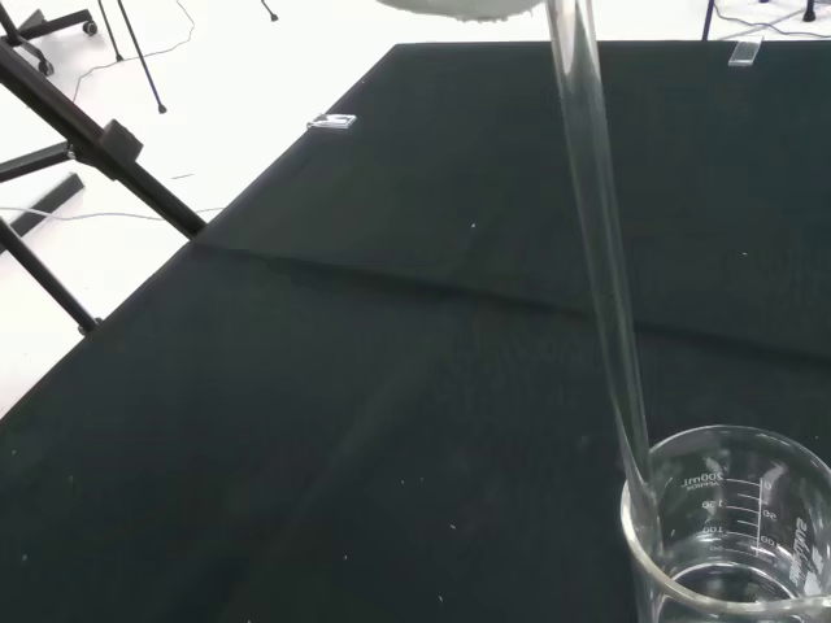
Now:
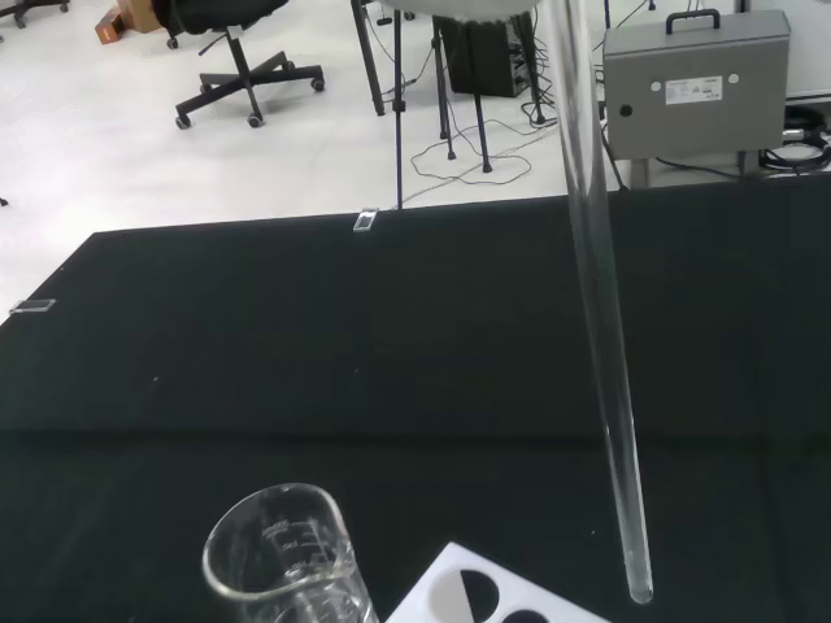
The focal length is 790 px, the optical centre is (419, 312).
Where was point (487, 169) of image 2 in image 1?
[809, 17]
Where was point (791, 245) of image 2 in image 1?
out of view
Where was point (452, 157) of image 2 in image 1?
[762, 0]
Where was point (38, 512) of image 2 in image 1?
[342, 363]
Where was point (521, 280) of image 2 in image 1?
out of view
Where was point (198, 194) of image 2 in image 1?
[463, 23]
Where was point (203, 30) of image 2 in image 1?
out of view
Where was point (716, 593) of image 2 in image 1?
out of view
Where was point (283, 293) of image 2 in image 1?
[632, 139]
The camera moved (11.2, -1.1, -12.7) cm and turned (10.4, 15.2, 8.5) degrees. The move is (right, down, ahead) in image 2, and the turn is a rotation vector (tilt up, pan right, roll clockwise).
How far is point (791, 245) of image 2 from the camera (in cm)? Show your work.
Same point in image 1: out of view, so can't triangulate
Depth ≈ 66.0 cm
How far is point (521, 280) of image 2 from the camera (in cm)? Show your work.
Same point in image 1: out of view, so can't triangulate
Depth ≈ 69.4 cm
